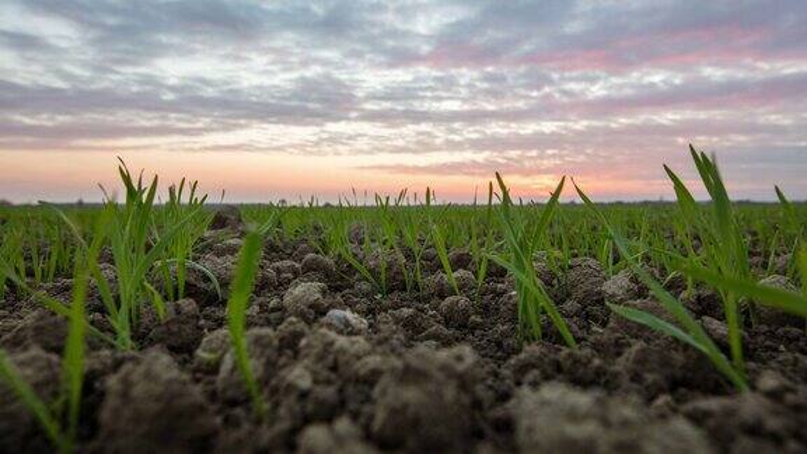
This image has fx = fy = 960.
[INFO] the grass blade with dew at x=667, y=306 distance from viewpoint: 43.3 cm.
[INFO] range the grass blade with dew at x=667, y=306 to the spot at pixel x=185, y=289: 33.8 cm.
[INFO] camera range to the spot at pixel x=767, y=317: 53.7 cm.
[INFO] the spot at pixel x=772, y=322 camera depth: 53.5 cm.
